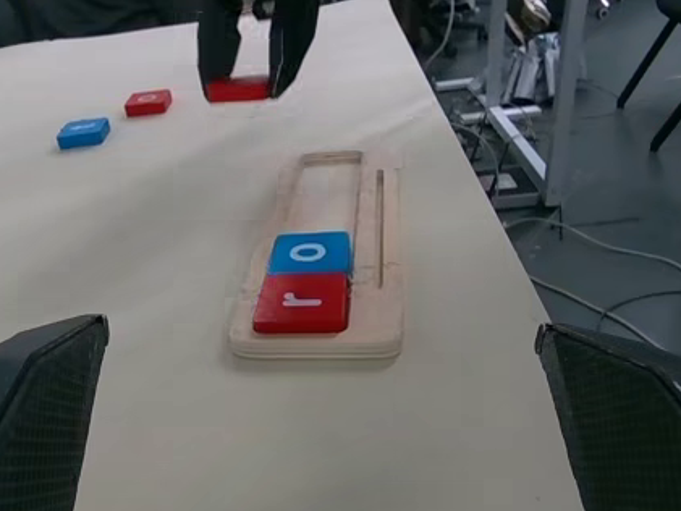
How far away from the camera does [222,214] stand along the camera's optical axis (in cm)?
31.3

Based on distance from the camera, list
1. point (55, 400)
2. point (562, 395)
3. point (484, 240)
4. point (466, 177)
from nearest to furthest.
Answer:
point (55, 400), point (562, 395), point (484, 240), point (466, 177)

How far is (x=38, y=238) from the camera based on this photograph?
307 millimetres

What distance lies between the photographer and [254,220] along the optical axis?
30.5 centimetres

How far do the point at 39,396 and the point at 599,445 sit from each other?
0.238 feet

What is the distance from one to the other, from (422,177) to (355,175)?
0.111 feet

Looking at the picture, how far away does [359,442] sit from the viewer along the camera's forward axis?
7.10 inches

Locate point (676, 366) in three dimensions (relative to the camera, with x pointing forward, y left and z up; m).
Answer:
(0.079, -0.040, -0.013)

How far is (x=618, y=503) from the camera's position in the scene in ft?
0.266

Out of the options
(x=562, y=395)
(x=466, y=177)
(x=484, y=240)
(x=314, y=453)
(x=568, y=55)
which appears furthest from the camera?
(x=568, y=55)

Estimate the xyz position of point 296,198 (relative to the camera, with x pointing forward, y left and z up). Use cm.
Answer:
(31.3, 2.2, 2.8)

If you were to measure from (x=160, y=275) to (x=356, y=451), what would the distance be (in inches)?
5.18

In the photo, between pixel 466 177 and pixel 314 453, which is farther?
pixel 466 177

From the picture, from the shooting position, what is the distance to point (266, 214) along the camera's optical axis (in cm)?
30.9

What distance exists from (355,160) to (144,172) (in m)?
0.126

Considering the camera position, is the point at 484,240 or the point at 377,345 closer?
the point at 377,345

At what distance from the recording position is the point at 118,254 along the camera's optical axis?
286 mm

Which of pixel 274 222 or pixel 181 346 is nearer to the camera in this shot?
pixel 181 346

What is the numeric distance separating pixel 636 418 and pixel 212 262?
0.217 m

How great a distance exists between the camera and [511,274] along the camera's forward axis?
24.8 cm

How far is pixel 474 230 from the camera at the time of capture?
0.278 meters

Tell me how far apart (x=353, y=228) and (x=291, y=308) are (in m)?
0.068

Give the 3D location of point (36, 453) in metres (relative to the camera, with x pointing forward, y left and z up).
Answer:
(0.068, 0.035, -0.023)
